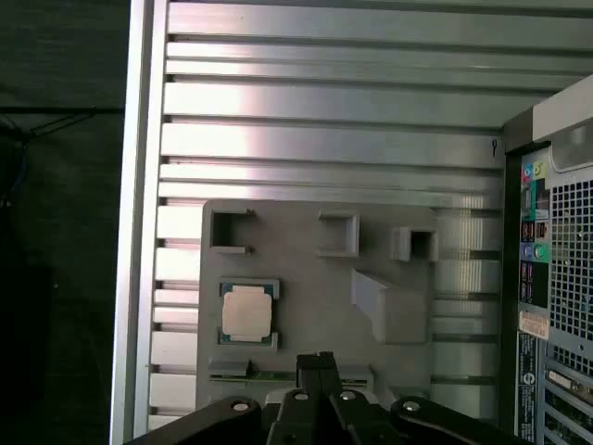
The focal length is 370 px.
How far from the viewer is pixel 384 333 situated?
20.3 cm

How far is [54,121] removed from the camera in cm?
110.7

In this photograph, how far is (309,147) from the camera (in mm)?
353

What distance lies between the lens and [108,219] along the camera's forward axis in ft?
3.947

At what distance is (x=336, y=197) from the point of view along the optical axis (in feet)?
1.154

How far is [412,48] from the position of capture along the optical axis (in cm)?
35.6

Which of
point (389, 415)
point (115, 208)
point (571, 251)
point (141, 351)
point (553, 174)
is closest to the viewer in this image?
point (389, 415)

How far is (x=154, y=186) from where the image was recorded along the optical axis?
35.2 centimetres

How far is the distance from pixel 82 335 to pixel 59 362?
11.5 cm

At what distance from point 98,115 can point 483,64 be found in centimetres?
121.9

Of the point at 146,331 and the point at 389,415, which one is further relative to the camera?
the point at 146,331

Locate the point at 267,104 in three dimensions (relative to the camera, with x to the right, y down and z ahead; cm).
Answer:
(-2.6, -11.8, 35.4)

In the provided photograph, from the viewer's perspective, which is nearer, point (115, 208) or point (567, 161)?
point (567, 161)

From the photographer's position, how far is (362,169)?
0.353 metres

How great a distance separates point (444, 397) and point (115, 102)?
4.239 feet

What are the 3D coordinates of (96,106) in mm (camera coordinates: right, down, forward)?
(-667, -405, 1229)

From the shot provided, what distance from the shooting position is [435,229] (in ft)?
0.997

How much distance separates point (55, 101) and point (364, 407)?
148.0cm

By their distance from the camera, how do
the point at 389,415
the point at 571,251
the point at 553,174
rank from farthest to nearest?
the point at 553,174 > the point at 571,251 > the point at 389,415

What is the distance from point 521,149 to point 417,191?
94mm

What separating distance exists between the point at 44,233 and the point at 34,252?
0.234 ft

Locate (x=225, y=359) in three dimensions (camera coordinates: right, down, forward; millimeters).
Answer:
(-64, 123, 339)
